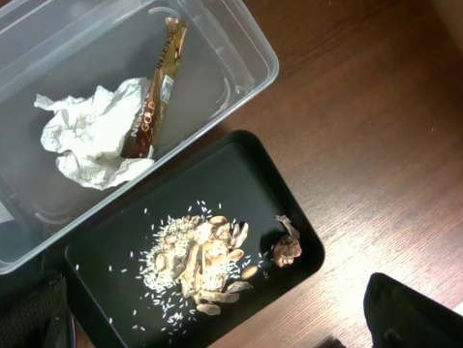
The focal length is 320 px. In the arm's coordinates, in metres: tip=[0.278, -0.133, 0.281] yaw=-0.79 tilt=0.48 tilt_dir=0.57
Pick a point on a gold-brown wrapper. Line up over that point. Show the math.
Gold-brown wrapper: at (143, 133)
Going straight down, the gripper lands at: (188, 211)
Offset right in the picture ≈ -0.048 m
Offset up in the picture ≈ 0.086 m
Picture right, in the arm's axes = (cos(yaw), sin(yaw)) = (cos(-0.79), sin(-0.79)) = (0.704, -0.710)
Picture up, in the arm's axes = (-sin(yaw), cos(yaw)) = (0.710, 0.704)
Move = offset right × picture right + offset up × picture up = -0.048 × (0.704, -0.710) + 0.086 × (0.710, 0.704) = (0.027, 0.095) m
New position = tip + move = (0.278, -0.133) + (0.027, 0.095) = (0.305, -0.038) m
Distance to move = √(0.027² + 0.095²) = 0.099 m
Already lined up (within 0.02 m)? 0.099 ≥ 0.02, so no
